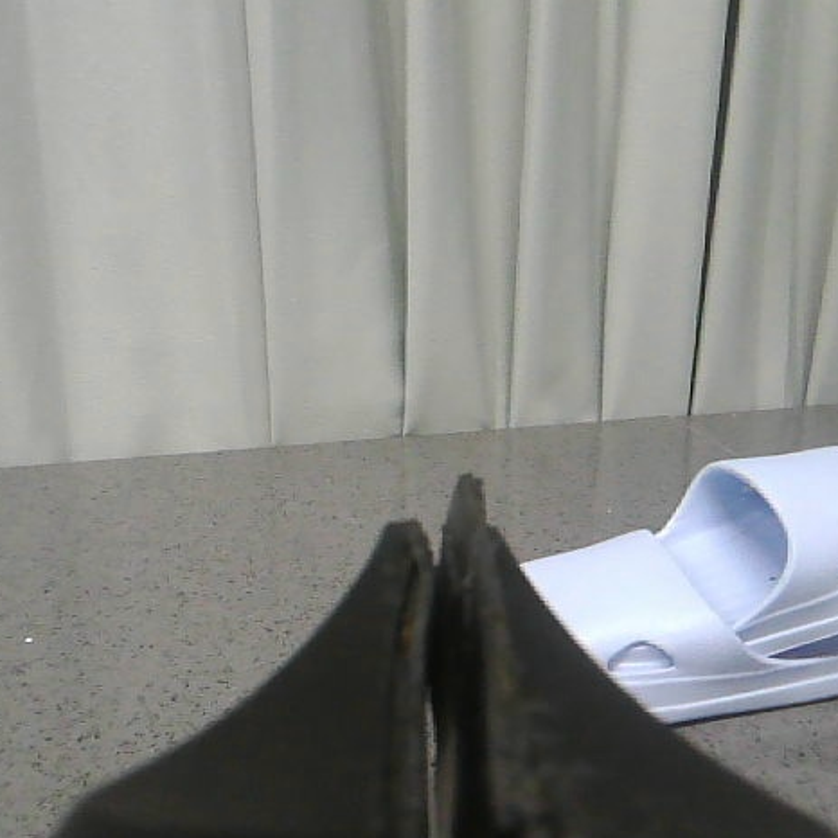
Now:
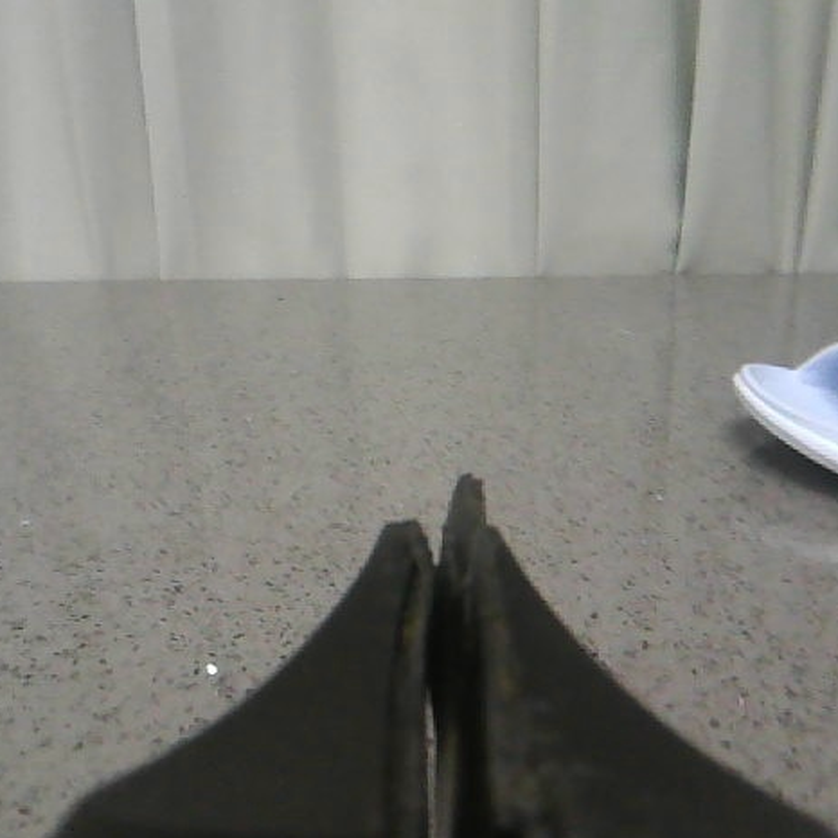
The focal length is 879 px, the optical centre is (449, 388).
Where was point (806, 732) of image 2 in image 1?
out of view
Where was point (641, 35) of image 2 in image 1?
[353, 229]
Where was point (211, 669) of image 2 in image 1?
out of view
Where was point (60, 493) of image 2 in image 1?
out of view
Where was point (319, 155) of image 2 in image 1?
[34, 342]
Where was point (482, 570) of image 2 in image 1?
on the gripper
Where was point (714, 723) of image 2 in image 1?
out of view
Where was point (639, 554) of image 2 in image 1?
hidden
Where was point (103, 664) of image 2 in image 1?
out of view
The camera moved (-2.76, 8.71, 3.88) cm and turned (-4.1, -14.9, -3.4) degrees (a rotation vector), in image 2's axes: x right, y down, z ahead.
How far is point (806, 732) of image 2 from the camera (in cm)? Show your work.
Match in image 1: out of view, so can't triangulate
Estimated depth ≈ 23.5 cm
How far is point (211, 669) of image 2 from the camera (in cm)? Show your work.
Match in image 1: out of view, so can't triangulate
Estimated depth ≈ 26.3 cm
